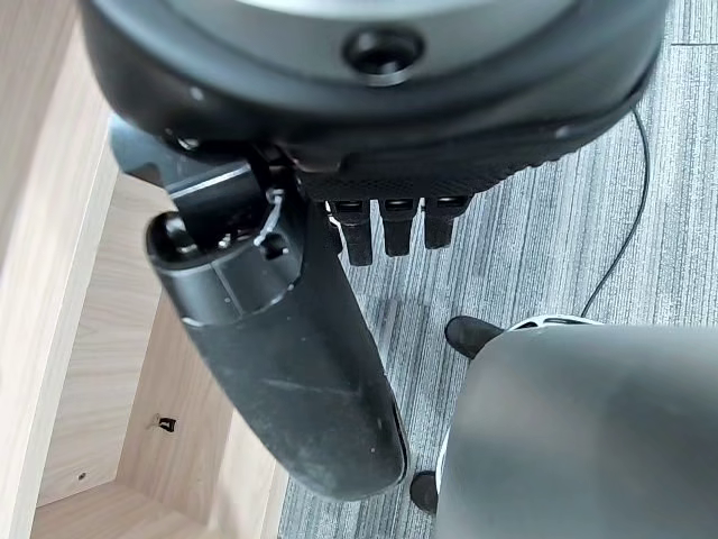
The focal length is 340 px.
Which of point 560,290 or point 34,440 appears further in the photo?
point 560,290

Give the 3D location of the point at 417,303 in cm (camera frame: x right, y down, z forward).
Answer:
(10.6, 3.6, 59.1)

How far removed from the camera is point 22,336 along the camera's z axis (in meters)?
0.268

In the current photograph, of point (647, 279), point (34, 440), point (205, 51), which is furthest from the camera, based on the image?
point (647, 279)

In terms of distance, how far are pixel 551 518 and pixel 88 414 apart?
71.2cm

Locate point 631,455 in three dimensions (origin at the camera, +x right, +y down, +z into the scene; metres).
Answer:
(0.081, 0.051, 0.101)

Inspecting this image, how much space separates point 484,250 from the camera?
57.1 centimetres

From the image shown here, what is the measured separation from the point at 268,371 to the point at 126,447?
757 millimetres

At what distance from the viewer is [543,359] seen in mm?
156

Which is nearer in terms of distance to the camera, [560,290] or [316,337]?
[316,337]

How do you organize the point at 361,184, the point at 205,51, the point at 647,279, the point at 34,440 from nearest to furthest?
the point at 205,51 < the point at 361,184 < the point at 34,440 < the point at 647,279

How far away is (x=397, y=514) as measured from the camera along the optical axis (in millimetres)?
562

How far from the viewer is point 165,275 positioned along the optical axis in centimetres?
6.0

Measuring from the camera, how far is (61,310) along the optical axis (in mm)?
261

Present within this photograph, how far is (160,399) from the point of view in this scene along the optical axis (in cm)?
63.3

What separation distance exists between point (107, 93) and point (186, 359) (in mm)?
662

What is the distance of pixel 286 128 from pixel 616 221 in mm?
634

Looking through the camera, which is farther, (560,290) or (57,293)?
(560,290)

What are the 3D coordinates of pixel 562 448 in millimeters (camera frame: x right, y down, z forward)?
(71, 57, 118)

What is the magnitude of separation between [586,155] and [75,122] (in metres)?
0.664

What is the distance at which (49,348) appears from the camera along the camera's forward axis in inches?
10.19

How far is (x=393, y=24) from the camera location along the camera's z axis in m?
0.041

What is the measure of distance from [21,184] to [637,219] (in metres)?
0.751
